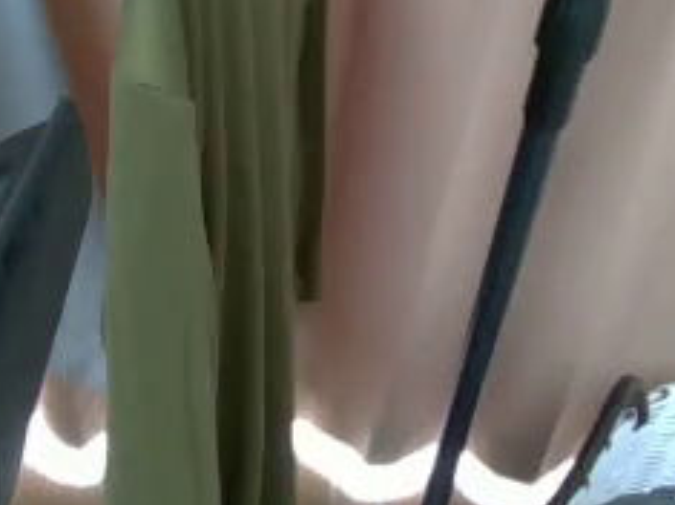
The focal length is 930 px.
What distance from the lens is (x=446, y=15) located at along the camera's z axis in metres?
0.76

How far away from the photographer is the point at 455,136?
85.4 cm

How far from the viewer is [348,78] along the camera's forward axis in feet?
2.66

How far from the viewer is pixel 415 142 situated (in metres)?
0.86

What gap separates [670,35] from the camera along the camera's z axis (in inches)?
30.88

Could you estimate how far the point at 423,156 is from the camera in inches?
34.38

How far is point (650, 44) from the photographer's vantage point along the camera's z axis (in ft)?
2.60

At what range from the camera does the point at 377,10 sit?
0.76 m

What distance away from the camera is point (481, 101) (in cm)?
82.3
